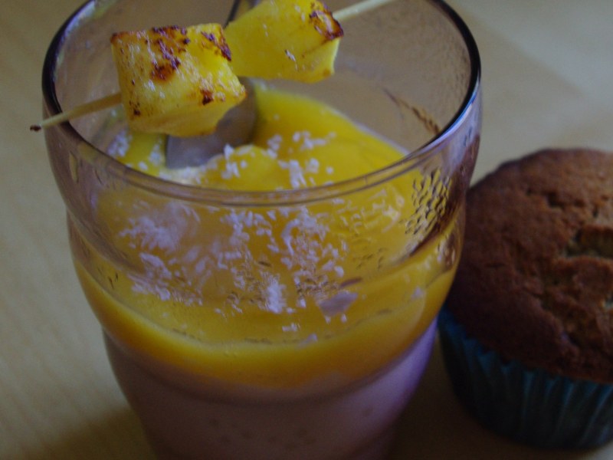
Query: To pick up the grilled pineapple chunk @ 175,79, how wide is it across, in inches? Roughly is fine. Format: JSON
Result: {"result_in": 1}
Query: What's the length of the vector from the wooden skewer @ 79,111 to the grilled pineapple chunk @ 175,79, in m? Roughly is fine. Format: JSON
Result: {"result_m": 0.02}
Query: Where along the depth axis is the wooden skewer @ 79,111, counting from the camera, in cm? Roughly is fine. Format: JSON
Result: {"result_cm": 21}
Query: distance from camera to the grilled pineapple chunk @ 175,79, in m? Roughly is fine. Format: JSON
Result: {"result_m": 0.21}
